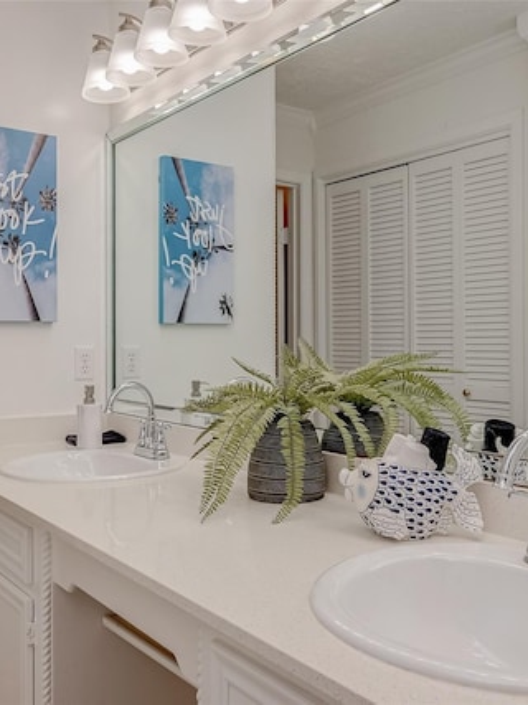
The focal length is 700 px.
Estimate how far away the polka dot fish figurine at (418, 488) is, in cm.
113.3
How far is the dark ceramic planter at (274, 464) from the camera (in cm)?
139.6
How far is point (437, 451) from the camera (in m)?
1.200
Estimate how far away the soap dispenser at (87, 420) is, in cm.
204.9
